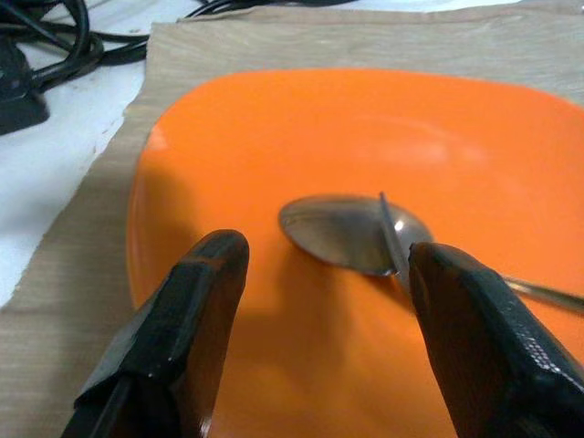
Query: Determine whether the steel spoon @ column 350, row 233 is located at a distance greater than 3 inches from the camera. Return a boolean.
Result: true
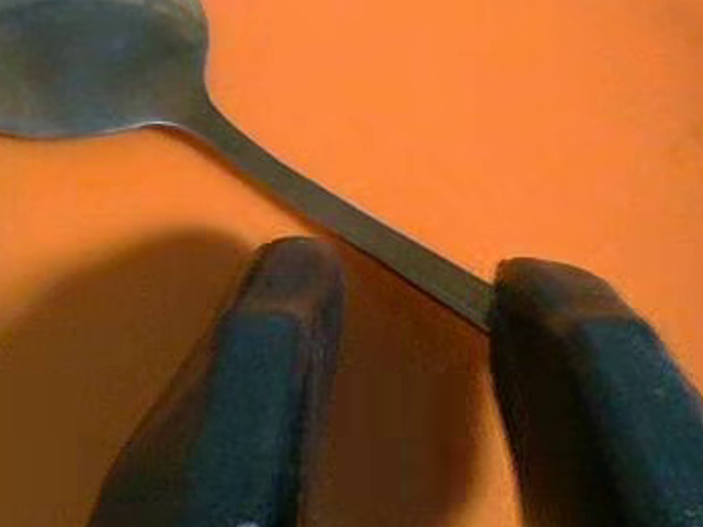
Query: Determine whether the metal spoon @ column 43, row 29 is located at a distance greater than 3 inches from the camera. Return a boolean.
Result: true
